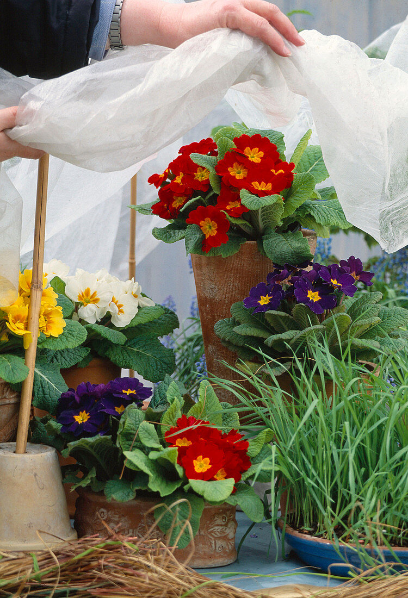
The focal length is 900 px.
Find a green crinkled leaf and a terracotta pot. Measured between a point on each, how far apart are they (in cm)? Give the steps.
Green crinkled leaf: pixel (142, 357), depth ≈ 98.2 cm
Terracotta pot: pixel (225, 293), depth ≈ 98.8 cm
Difference in the image plane ≈ 11.4 cm
Depth difference = 98.8 - 98.2 = 0.6 cm
Total distance = sqrt(difference in the image plane^2 + depth difference^2) = sqrt(11.4^2 + 0.6^2) = 11.4 cm
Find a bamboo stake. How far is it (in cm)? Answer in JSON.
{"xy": [35, 302], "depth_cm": 82.8}
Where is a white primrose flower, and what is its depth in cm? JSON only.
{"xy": [89, 295], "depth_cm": 98.7}
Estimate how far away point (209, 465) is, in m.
0.78
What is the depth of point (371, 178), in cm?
84.4
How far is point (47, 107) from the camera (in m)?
0.77
